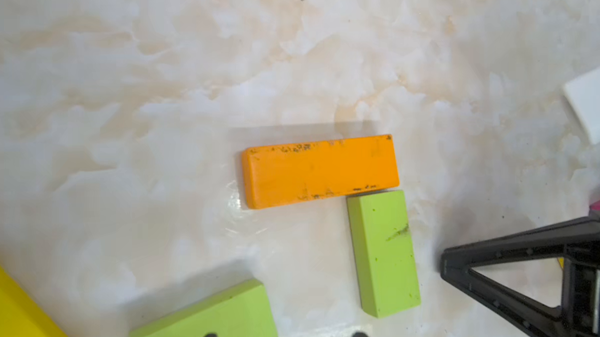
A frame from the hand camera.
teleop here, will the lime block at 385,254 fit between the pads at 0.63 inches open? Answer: No
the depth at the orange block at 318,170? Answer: 6.8 inches
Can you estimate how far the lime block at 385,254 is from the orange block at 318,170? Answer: 2.2 inches
